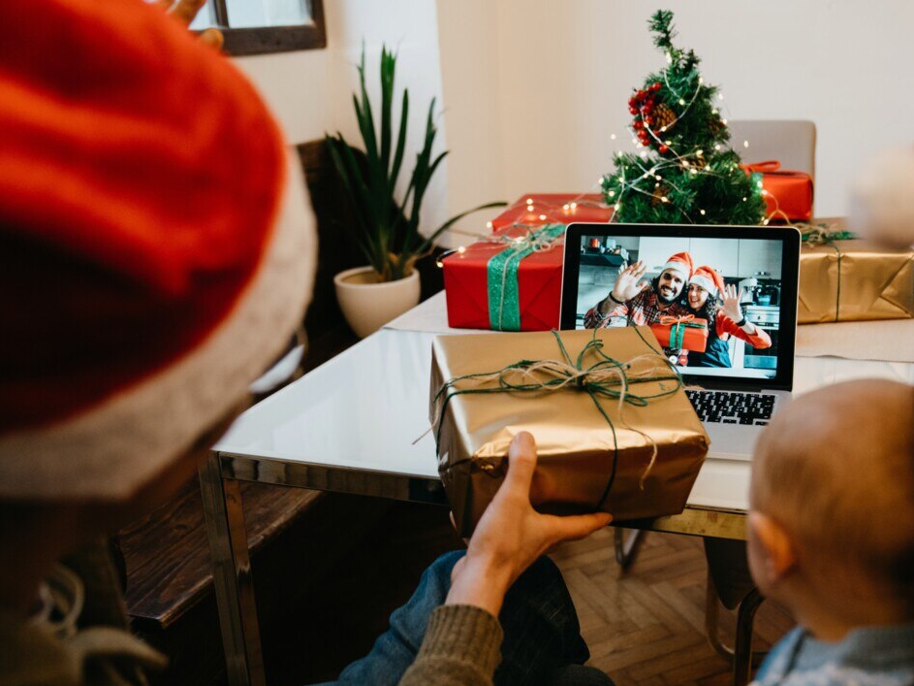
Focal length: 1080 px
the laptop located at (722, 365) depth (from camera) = 4.7 feet
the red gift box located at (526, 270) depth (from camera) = 5.3 feet
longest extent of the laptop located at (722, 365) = 1.2 feet
